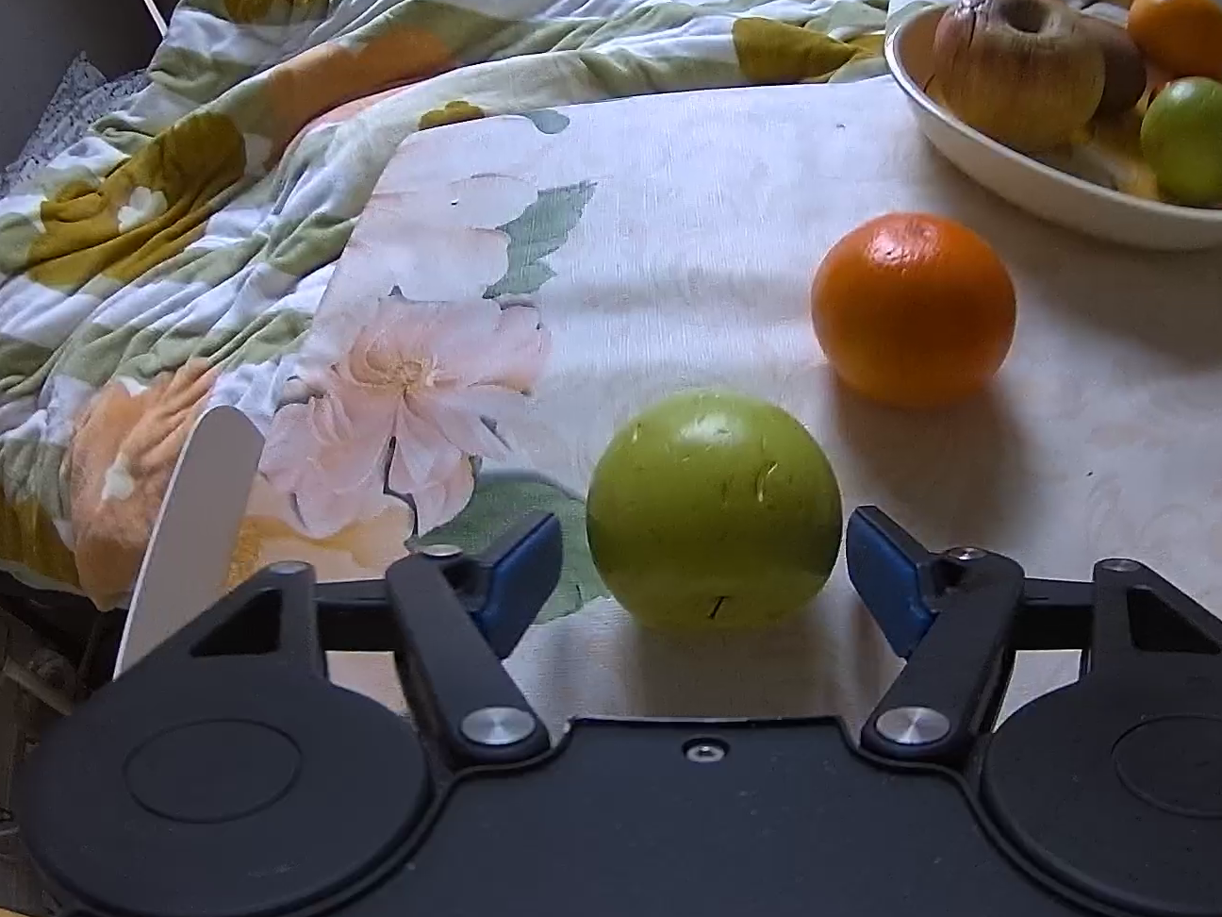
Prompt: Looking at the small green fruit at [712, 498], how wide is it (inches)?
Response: 1.9 in

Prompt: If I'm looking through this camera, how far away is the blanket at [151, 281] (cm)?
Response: 56.4 cm

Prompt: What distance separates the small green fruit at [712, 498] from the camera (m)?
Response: 0.125 m

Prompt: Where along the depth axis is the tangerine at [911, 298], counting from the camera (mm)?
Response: 166 mm

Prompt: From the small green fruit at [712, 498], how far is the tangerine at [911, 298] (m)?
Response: 0.075 m

